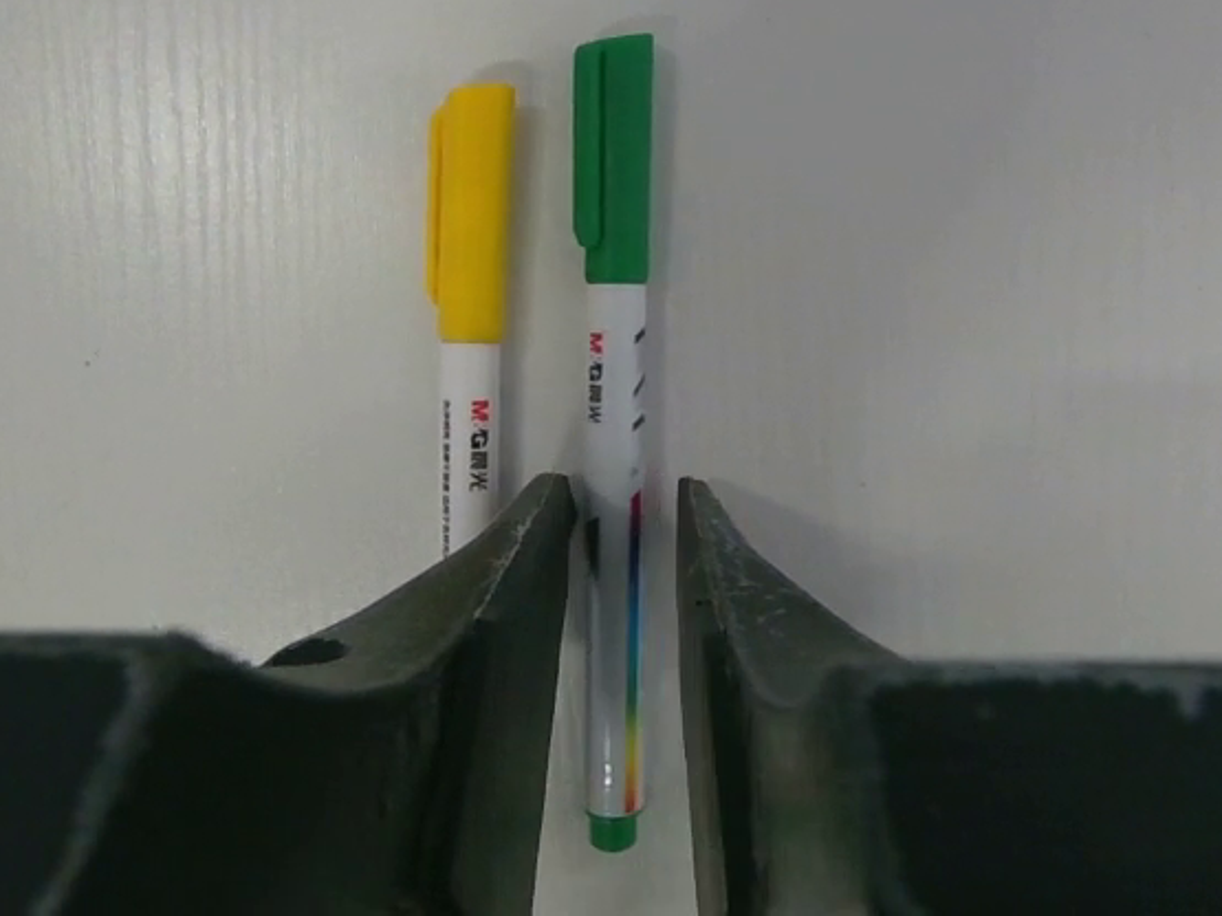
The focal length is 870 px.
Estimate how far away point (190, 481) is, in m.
0.150
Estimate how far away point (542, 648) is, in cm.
12.3
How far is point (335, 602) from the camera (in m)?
0.153
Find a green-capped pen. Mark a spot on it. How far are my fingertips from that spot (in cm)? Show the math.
Where the fingertips would meet: pixel (665, 502), depth ≈ 14.9 cm
Green-capped pen: pixel (613, 366), depth ≈ 14.5 cm
Forward = object depth - fingertip depth = 14.5 - 14.9 = -0.4 cm
Right of the fingertips ≈ -0.9 cm
Down from the fingertips ≈ -2.3 cm
Distance = √(forward² + right² + down²) = √((-0.4)² + (-0.9)² + (-2.3)²) = 2.5 cm
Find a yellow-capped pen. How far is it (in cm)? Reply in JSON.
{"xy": [474, 412], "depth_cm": 14.4}
